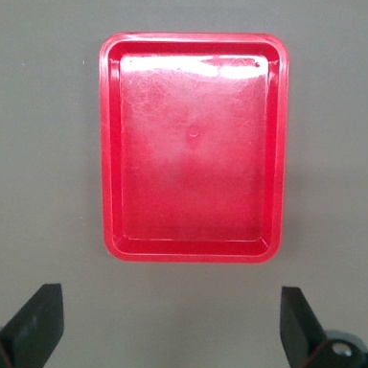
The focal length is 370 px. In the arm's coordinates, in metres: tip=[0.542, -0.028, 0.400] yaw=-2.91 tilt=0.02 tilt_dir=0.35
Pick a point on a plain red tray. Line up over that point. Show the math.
Plain red tray: pixel (193, 148)
Where the gripper would land: (196, 167)
Offset right in the picture ≈ -0.004 m
Offset up in the picture ≈ 0.029 m
Picture right, in the arm's axes = (cos(yaw), sin(yaw)) = (cos(-2.91), sin(-2.91)) = (-0.973, -0.230)
Picture up, in the arm's axes = (-sin(yaw), cos(yaw)) = (0.230, -0.973)
Move = offset right × picture right + offset up × picture up = -0.004 × (-0.973, -0.230) + 0.029 × (0.230, -0.973) = (0.011, -0.027) m
Target = tip + move = (0.542, -0.028) + (0.011, -0.027) = (0.553, -0.055) m
Distance to move = √(0.011² + (-0.027)²) = 0.029 m
Lined up before moving (within 0.02 m)? 0.029 ≥ 0.02, so no
